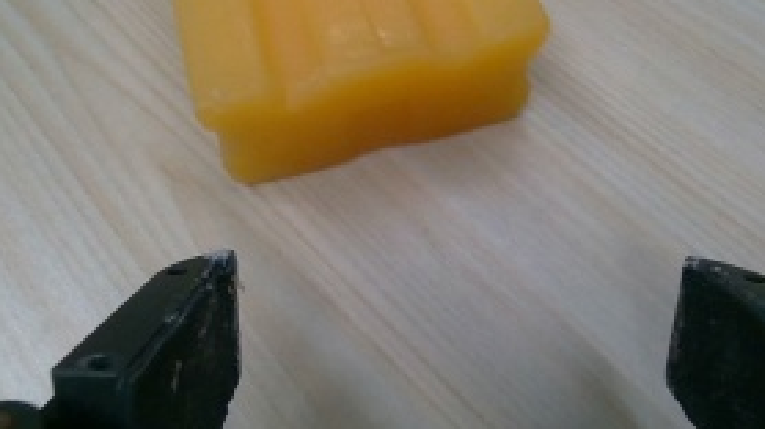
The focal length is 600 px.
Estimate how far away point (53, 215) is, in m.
0.140
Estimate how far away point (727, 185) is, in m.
0.139
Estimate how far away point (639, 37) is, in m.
0.156
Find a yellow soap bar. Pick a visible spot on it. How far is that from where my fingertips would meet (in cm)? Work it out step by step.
Where the fingertips would meet: at (442, 276), depth ≈ 11.2 cm
Yellow soap bar: at (361, 17), depth ≈ 12.0 cm
Ahead = object depth − fingertip depth = 12.0 − 11.2 = 0.8 cm
Right of the fingertips ≈ -1.6 cm
Down from the fingertips ≈ -5.1 cm
Total distance = √(ahead² + right² + down²) = √(0.8² + (-1.6)² + (-5.1)²) = 5.4 cm
